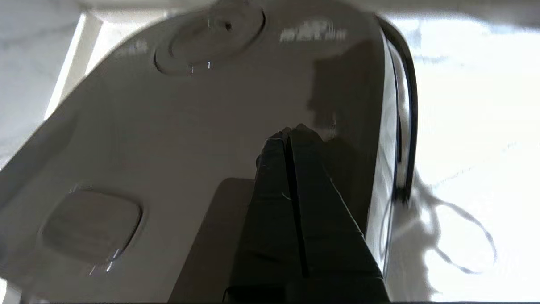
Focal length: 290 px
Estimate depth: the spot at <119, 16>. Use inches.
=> Roughly 23.3 in.
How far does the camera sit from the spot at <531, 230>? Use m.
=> Roughly 0.299 m.
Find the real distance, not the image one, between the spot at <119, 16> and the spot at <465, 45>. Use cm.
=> Roughly 62.2 cm.
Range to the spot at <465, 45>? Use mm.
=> Roughly 333 mm.
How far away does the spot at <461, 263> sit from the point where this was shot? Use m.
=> Roughly 0.316 m.
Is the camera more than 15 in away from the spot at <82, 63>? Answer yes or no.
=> Yes.
